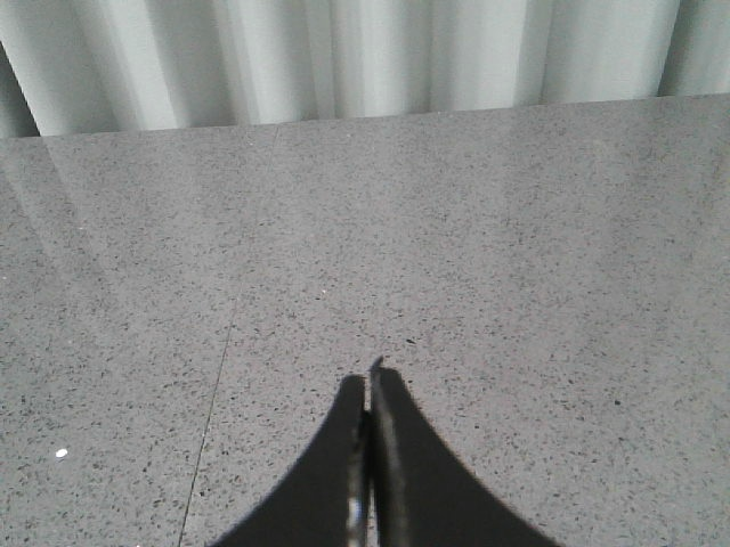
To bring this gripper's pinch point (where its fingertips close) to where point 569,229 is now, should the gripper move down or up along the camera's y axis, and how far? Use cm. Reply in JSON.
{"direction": "up", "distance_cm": 5.7}

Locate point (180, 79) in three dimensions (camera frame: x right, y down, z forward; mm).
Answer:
(-196, -197, 613)

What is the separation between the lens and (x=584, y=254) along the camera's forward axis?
0.437m

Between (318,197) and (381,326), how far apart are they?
0.180m

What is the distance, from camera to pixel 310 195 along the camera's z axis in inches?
20.66

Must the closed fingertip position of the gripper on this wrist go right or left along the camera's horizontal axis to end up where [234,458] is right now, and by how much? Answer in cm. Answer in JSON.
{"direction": "left", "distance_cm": 7.3}

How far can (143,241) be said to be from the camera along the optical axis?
1.571 ft

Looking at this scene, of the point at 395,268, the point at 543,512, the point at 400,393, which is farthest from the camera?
the point at 395,268

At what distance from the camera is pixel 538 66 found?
650 mm

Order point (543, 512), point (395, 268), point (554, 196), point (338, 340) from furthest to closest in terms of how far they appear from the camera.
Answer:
point (554, 196) > point (395, 268) > point (338, 340) > point (543, 512)

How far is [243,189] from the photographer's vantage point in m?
0.540

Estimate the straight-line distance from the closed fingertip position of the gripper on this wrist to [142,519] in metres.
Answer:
0.227

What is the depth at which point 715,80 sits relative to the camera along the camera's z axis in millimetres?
658

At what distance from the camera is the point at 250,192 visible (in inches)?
21.08

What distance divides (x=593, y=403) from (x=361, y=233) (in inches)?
8.85

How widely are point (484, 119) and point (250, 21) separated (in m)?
0.274

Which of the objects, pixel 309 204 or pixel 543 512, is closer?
pixel 543 512

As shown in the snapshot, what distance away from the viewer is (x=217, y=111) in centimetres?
66.1

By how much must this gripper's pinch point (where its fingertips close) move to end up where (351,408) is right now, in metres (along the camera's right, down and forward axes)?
(-0.005, -0.007, -0.020)

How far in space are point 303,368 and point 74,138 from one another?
1.500ft

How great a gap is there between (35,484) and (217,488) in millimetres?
99

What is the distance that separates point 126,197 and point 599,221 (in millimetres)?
428

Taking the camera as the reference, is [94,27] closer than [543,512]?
No

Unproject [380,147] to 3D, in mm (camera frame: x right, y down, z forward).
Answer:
(20, -120, 595)

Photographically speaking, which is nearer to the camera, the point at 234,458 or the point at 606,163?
the point at 234,458

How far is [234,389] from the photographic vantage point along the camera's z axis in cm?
34.9

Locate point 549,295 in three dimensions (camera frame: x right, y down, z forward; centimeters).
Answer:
(13.4, 2.5, 40.1)
